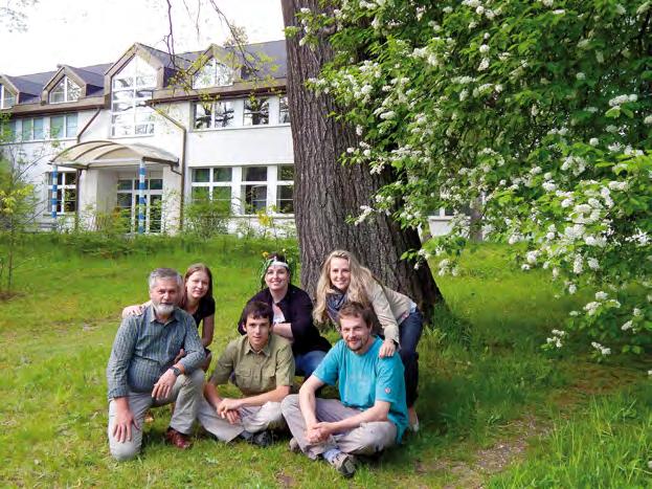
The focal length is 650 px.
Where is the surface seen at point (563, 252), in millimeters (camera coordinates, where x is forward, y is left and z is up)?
(3180, -1167, -41)

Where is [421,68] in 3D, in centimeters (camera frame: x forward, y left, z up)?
(458, -67, 124)

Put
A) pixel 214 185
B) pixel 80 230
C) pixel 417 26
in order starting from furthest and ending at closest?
pixel 214 185 → pixel 80 230 → pixel 417 26

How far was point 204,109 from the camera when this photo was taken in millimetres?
23922

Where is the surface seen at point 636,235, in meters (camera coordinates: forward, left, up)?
(3.88, -1.86, 0.06)

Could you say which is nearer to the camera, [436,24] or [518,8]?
[518,8]

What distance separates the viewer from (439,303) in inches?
262

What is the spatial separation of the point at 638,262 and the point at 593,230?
2.76 feet

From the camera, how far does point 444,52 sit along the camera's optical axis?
172 inches

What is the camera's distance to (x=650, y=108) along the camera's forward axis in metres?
4.07

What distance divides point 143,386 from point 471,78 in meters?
3.08

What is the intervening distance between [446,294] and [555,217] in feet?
18.8

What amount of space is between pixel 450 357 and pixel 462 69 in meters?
2.71

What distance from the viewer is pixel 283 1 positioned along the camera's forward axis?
22.4ft

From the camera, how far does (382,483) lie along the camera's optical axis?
394 centimetres

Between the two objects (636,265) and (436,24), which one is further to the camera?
(436,24)

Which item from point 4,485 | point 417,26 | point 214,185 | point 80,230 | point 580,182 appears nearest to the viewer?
point 580,182

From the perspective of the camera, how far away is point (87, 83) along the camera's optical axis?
2736 centimetres

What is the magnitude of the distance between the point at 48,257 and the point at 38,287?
2.83 m

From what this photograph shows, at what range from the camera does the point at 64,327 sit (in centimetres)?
899

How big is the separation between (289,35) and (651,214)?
4.07m

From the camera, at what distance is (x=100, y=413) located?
5074 millimetres

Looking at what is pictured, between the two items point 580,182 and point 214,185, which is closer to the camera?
point 580,182
